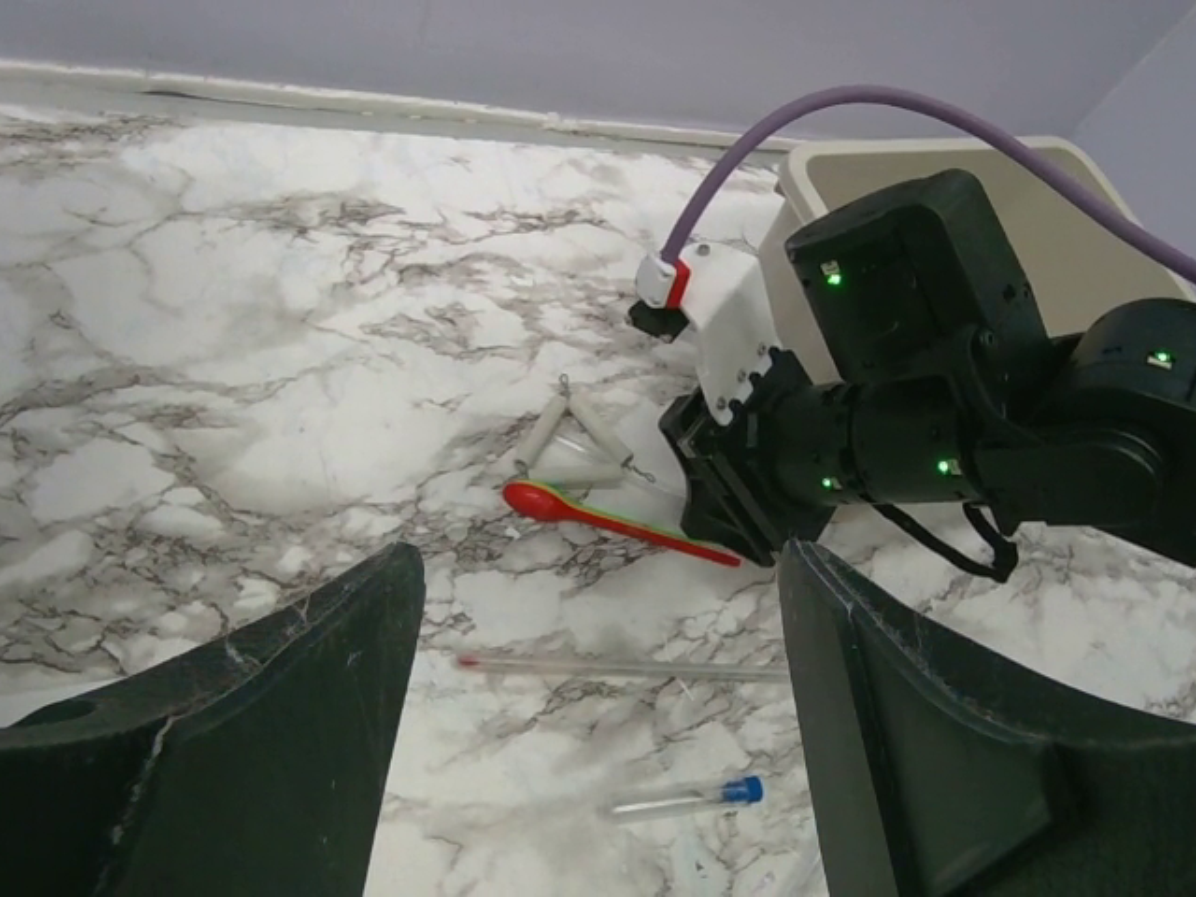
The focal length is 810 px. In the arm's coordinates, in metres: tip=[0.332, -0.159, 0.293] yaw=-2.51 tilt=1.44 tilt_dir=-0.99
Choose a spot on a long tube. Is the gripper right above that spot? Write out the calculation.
Long tube: pixel (608, 668)
Where the gripper would land: (420, 802)
Error right in the image ≈ 0.087 m
Error up in the image ≈ 0.070 m
Image right, in the arm's axes = (cos(yaw), sin(yaw)) = (cos(-2.51), sin(-2.51)) = (-0.807, -0.590)
Image up, in the arm's axes = (-sin(yaw), cos(yaw)) = (0.590, -0.807)
Move = error right × image right + error up × image up = 0.087 × (-0.807, -0.590) + 0.070 × (0.590, -0.807) = (-0.029, -0.108) m
Target = tip + move = (0.332, -0.159) + (-0.029, -0.108) = (0.303, -0.267) m
Length of the move = √((-0.029)² + (-0.108)²) = 0.112 m
Lined up (within 0.02 m)? 0.112 ≥ 0.02, so no
